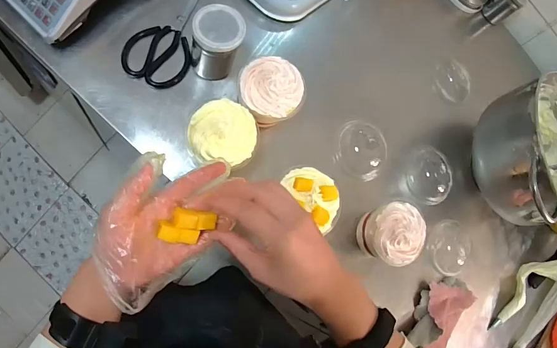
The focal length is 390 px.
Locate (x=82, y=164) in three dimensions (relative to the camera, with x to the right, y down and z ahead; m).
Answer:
(-0.662, -0.033, 1.199)

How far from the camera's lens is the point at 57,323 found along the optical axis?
0.299 meters

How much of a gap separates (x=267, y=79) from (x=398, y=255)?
0.286m

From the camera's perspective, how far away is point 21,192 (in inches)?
43.25

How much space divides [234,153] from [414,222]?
0.259 metres

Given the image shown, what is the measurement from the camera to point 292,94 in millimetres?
493

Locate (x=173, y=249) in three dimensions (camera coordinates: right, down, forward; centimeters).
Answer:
(-9.8, 7.2, 35.4)

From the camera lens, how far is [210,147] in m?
0.443

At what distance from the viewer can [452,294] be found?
0.591 meters

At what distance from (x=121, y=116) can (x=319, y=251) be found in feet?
1.164

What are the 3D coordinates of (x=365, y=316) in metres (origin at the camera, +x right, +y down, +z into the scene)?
(0.084, 0.129, 0.335)

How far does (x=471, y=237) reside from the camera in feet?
2.068

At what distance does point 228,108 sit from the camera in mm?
454

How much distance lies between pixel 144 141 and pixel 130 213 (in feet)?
0.746

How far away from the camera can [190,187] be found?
36.0 centimetres

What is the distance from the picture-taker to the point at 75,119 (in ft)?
3.998
